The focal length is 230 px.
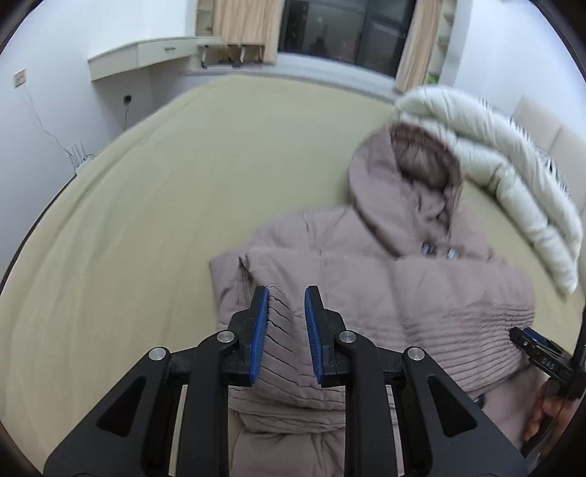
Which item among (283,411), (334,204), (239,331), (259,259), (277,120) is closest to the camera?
(239,331)

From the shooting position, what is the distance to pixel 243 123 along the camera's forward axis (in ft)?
1.643

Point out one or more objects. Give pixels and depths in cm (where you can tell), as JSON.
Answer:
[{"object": "mauve hooded puffer coat", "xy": [388, 289], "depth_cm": 20.2}, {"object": "bed", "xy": [154, 205], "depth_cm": 27.1}, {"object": "wall-mounted desk", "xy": [143, 59]}, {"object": "dark window", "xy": [340, 32]}]

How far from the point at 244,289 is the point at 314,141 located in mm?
392

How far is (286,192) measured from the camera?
32.2 centimetres

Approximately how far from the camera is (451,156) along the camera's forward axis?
14.27 inches

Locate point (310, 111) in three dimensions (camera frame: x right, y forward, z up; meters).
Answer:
(0.056, 0.642, 0.425)

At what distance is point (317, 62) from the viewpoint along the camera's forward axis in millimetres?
2036

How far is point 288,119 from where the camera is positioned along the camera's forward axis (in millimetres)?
554

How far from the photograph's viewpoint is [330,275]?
0.201 metres

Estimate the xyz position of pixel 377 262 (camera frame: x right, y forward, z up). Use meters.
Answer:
(0.087, 0.222, -0.020)

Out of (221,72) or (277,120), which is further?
(221,72)

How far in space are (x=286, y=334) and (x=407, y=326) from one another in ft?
0.368

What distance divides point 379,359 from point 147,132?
25.26 inches

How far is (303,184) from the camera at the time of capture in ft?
1.118

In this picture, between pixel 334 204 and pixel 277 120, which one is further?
pixel 277 120

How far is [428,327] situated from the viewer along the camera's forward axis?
17.5 centimetres

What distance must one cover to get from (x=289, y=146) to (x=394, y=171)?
21.5 cm
